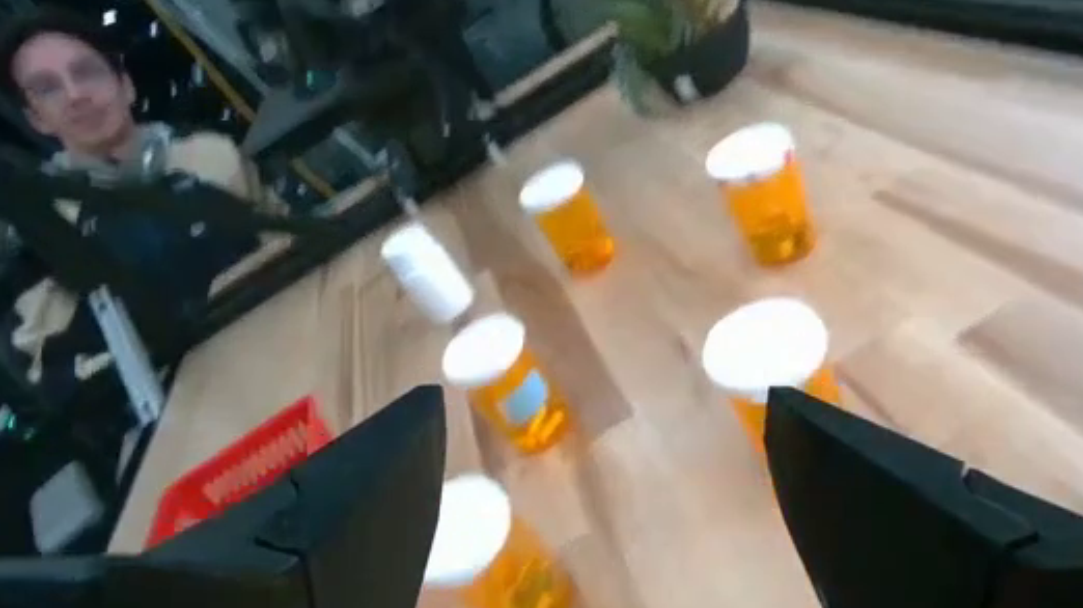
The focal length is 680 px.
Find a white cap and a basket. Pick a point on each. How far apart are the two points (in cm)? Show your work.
White cap: at (768, 343), depth ≈ 24.9 cm
Basket: at (264, 453), depth ≈ 41.1 cm
Gap in the image plane ≈ 26.7 cm
Depth gap = 41.1 − 24.9 = 16.2 cm
Total distance = √(gap in the image plane² + depth gap²) = √(26.7² + 16.2²) = 31.2 cm
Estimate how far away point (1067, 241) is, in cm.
29.5
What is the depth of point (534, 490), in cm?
34.4
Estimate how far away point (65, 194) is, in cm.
64.3
